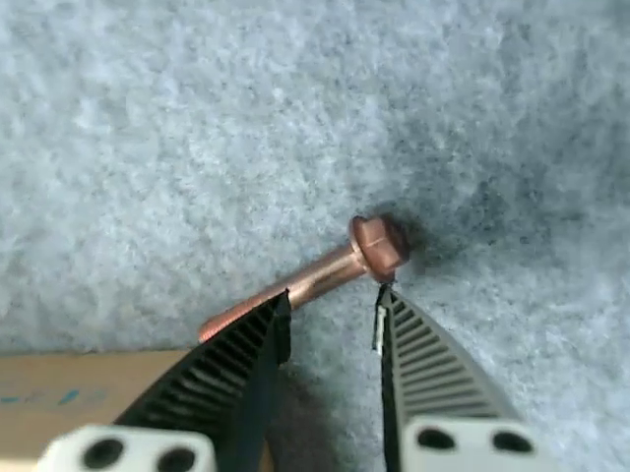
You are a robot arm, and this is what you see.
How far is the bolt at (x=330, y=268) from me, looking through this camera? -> The bolt at (x=330, y=268) sits about 12.7 cm away.
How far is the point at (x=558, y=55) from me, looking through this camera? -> The point at (x=558, y=55) sits about 10.6 cm away.
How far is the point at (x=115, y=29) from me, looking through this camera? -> The point at (x=115, y=29) sits about 12.7 cm away.
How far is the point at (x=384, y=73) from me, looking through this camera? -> The point at (x=384, y=73) sits about 11.5 cm away.
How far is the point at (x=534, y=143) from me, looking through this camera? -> The point at (x=534, y=143) sits about 11.3 cm away.
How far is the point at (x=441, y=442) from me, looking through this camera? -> The point at (x=441, y=442) sits about 8.0 cm away.
